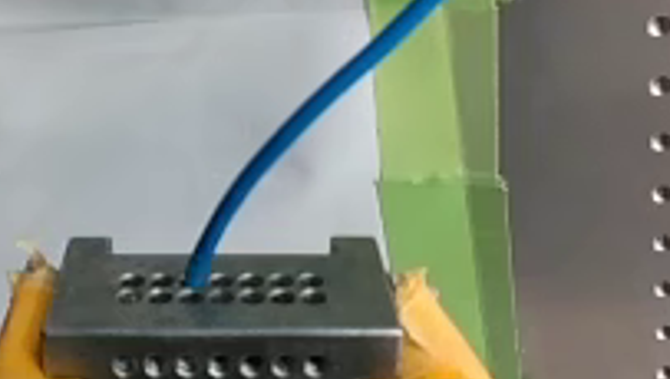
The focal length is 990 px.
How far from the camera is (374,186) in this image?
14.14 inches

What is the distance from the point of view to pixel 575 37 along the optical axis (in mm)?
310

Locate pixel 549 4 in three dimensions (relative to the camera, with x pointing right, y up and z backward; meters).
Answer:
(0.063, 0.055, -0.305)

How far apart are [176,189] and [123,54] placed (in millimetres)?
60

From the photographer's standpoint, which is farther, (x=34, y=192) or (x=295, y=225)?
(x=34, y=192)

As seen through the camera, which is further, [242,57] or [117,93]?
[117,93]

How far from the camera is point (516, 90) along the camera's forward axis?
325 mm

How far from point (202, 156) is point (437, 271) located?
0.097 m

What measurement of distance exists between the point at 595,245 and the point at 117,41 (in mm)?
182

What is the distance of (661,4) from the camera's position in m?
0.299

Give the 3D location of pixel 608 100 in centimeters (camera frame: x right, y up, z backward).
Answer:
(8.3, 2.8, -32.1)

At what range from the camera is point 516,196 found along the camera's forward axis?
0.349 m

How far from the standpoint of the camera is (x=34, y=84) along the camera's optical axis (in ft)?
1.253

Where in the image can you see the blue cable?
(358,60)

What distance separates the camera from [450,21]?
1.032ft

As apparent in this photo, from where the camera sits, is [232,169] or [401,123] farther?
[232,169]

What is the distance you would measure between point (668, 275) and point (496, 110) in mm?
84

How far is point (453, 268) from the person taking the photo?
37.4 cm
